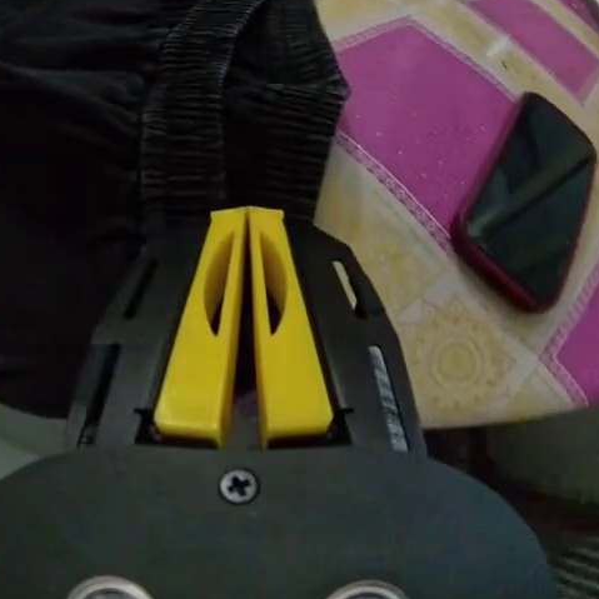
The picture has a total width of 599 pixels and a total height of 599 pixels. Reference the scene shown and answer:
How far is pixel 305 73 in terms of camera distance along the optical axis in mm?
217

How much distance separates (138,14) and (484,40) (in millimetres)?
349

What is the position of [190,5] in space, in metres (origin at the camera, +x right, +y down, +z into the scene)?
(-0.083, -0.233, 0.210)

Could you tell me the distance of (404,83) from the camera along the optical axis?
25.1 cm

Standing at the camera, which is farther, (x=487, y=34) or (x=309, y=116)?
(x=487, y=34)

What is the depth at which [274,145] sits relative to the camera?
0.194m

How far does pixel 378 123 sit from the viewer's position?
0.237 metres

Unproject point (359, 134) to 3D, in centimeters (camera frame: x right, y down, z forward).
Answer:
(4.5, -11.5, 23.3)

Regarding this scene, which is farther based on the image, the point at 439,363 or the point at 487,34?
the point at 487,34

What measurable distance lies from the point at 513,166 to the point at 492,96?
9.0 cm

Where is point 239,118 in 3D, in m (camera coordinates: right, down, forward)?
(-0.035, -0.108, 0.192)

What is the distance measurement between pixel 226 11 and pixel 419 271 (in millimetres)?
241

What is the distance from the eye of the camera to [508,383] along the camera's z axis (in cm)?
21.1

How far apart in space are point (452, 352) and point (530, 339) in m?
0.064

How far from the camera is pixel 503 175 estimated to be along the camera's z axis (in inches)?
8.96

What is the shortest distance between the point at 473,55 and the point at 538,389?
30.0 cm

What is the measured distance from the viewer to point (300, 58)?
0.726 feet

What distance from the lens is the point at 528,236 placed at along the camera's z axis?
21.8cm

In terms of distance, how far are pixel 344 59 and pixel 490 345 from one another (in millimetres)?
243

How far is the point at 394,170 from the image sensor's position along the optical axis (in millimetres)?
230
